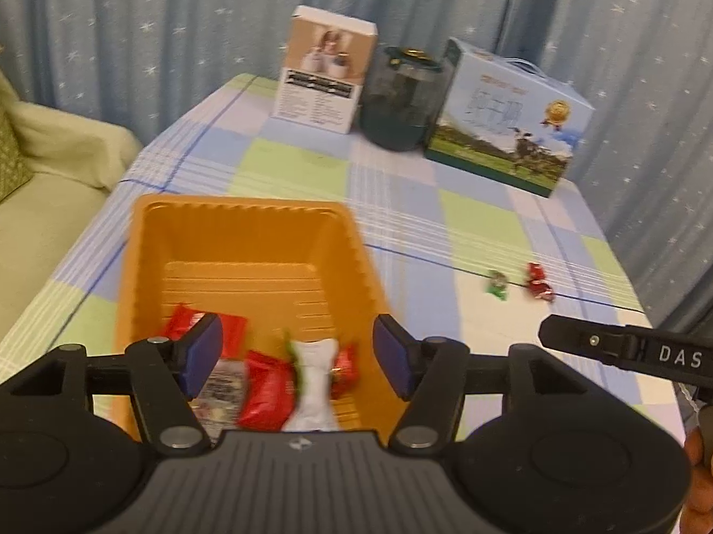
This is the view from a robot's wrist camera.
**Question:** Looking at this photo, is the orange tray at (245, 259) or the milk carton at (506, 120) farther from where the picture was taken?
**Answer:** The milk carton

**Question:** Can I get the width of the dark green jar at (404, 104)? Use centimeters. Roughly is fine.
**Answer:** About 13cm

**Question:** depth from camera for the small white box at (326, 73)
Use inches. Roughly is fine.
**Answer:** About 24in

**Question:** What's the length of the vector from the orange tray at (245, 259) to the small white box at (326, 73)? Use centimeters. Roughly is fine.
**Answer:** About 36cm

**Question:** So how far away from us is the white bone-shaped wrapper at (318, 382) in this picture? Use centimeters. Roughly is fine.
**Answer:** About 30cm

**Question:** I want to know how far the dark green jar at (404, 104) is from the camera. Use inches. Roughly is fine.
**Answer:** About 25in

